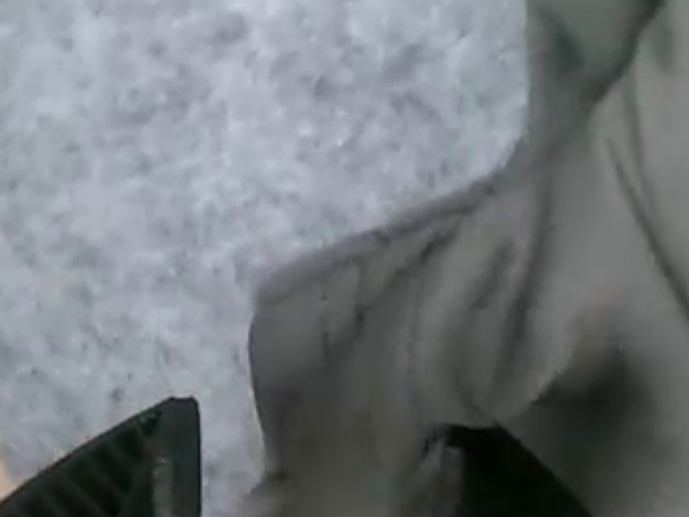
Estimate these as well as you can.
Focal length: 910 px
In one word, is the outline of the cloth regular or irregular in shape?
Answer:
Irregular
The surface at column 253, row 312 is how far from the camera? Answer in centimetres. Round it.
Answer:
roughly 13 cm
Please report the distance between the lens and the point at column 679, row 257. Answer in centimetres. Round it.
Answer:
roughly 11 cm
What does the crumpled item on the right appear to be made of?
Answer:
It appears to be made of soft fabric.
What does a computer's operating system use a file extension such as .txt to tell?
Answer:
The type of file
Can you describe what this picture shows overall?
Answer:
A wrinkled, greyish piece of cloth lies across the right side of a pale, mottled surface. Dark gripper parts show along the bottom edge. The image is rather blurry.
Find the distance between the surface at column 443, row 334 and the camera. Answer in centimetres. Round it.
Answer:
roughly 13 cm
